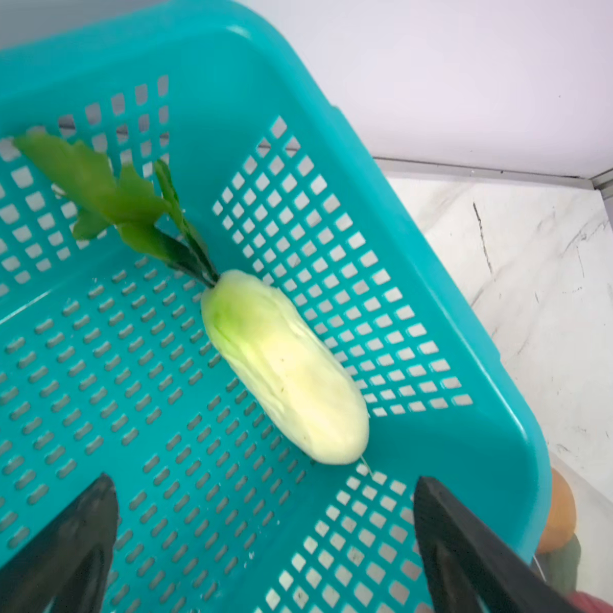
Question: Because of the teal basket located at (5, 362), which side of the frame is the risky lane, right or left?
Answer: left

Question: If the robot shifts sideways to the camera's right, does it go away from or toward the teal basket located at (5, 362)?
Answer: away from

